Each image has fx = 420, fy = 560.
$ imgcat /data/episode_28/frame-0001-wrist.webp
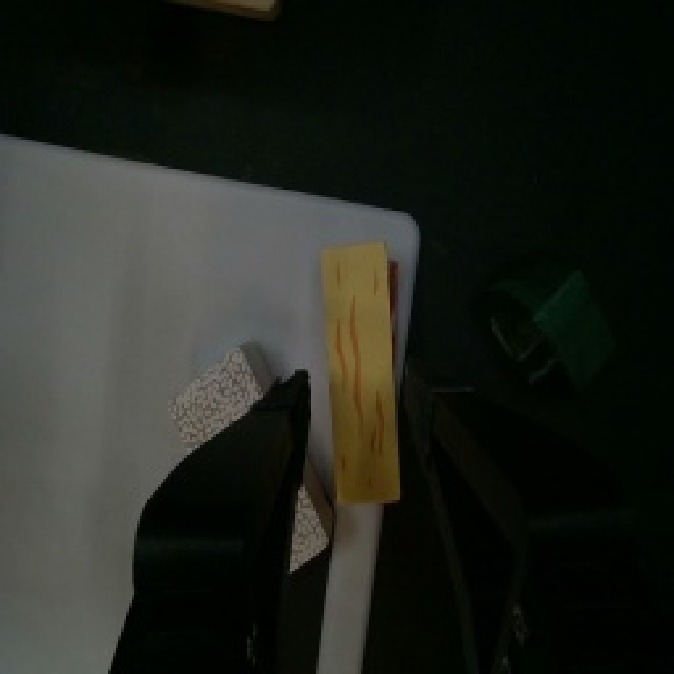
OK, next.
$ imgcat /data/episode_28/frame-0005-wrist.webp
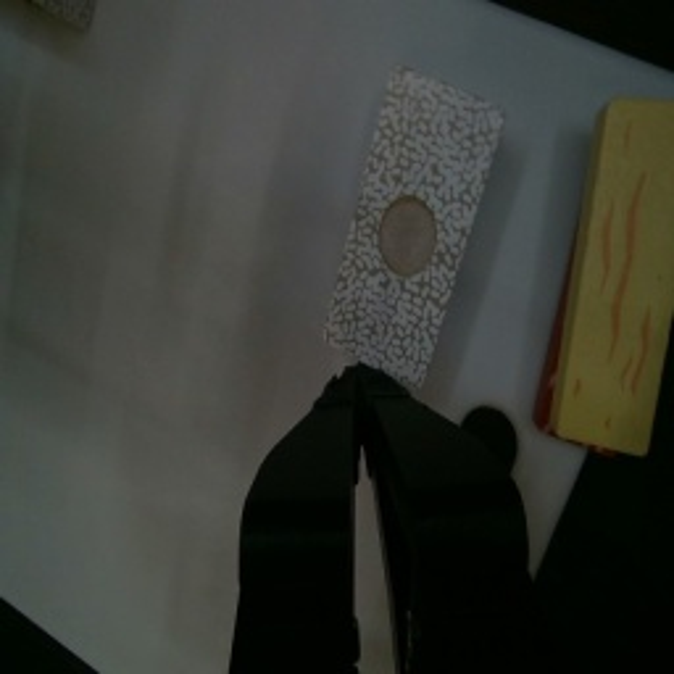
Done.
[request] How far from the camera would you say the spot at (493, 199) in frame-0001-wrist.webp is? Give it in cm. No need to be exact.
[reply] Approx. 18 centimeters.
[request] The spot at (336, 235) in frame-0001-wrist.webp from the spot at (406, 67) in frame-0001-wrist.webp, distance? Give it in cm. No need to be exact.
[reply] Approx. 7 centimeters.
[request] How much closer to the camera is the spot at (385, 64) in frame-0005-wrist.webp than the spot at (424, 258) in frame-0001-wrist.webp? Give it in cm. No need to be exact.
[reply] 3 centimeters.
